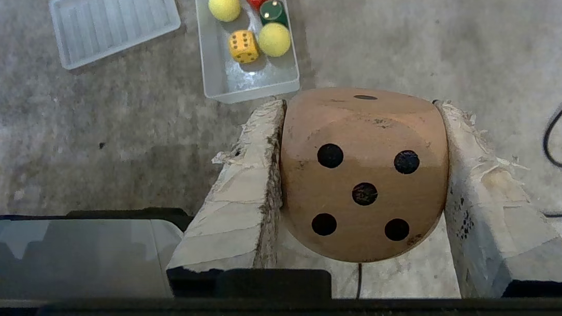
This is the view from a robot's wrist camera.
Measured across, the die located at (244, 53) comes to 2 inches.
